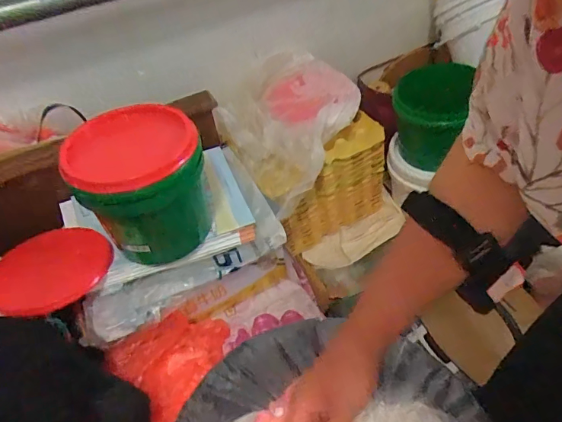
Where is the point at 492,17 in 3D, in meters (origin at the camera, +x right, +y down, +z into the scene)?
(0.504, -0.460, 1.009)

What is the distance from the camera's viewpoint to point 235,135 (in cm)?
88.3

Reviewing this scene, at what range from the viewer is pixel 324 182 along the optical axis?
35.55 inches

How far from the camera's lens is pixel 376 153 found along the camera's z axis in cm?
93.5

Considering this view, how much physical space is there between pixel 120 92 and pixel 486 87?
2.772ft

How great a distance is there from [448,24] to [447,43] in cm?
5.2

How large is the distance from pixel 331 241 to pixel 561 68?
2.701 ft

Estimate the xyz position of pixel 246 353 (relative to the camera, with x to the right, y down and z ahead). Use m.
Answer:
(-0.044, 0.183, 0.547)

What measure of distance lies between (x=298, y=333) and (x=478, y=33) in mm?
865

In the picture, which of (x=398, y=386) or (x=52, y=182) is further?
(x=52, y=182)

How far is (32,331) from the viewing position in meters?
0.588

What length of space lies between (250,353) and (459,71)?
0.700 m

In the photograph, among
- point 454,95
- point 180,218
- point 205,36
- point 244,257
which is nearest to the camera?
point 180,218

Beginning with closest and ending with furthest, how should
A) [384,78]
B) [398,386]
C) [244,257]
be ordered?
[398,386] < [244,257] < [384,78]

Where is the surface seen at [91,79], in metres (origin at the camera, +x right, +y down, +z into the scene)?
(-0.389, -0.270, 0.894)

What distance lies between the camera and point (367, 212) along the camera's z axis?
1071 mm

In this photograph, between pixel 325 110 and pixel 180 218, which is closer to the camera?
pixel 180 218

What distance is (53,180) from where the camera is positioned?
29.24 inches

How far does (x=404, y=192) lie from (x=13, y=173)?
81.9 centimetres

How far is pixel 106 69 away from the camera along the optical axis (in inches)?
35.16

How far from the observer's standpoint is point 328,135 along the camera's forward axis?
0.844 meters

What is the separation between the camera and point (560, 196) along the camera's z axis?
0.287m

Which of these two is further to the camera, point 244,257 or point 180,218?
point 244,257
